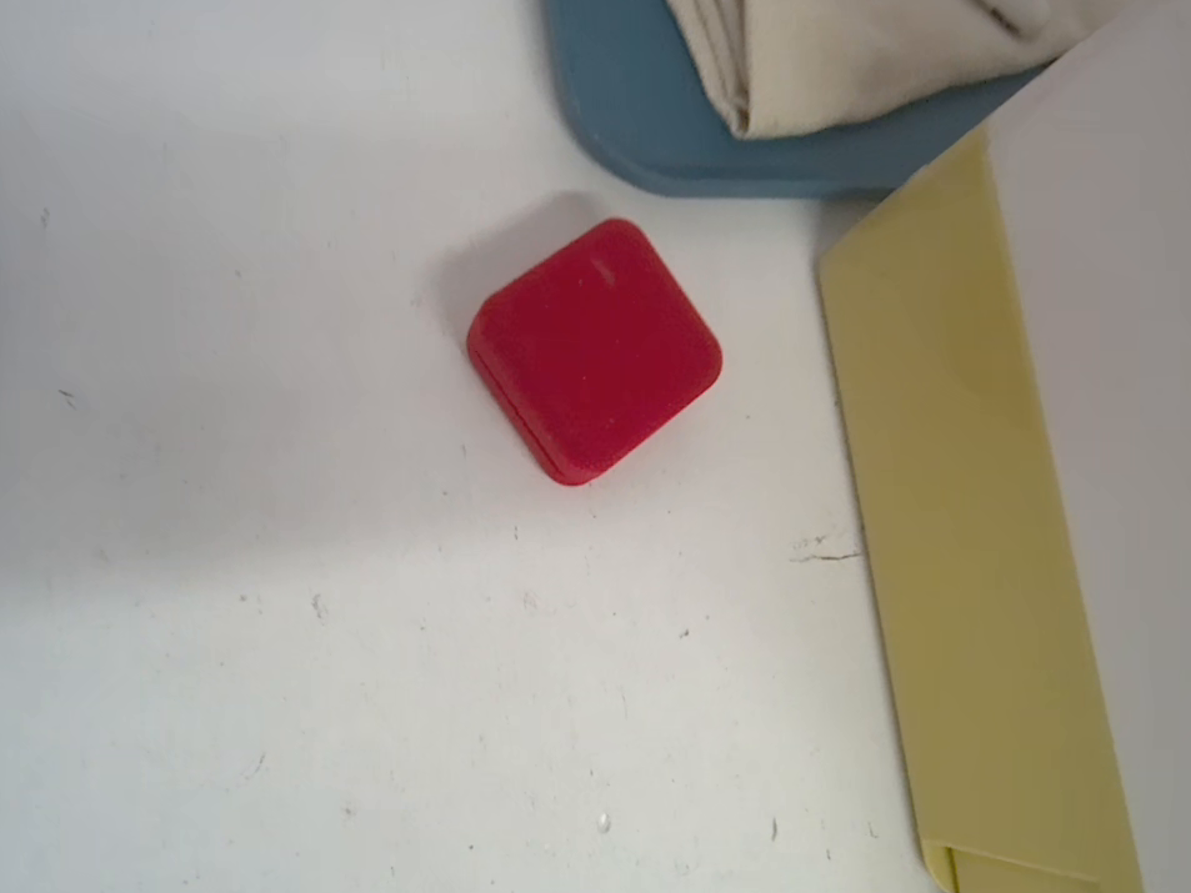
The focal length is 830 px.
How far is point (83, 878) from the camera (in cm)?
19.7
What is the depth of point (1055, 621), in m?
0.212
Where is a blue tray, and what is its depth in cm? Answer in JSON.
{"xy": [647, 125], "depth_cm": 27.8}
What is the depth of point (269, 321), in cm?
23.6
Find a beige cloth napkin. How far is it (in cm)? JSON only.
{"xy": [822, 21], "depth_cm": 28.2}
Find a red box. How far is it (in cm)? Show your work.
Position in the image: (589, 339)
Opposite edges: (506, 412), (681, 292)
Size in pixels = √((681 - 506)² + (412 - 292)²) = 212 px
Real size ≈ 6.4 cm
Depth = focal length · real size / size in pixels = 830 · 6.4 / 212 = 25.1 cm
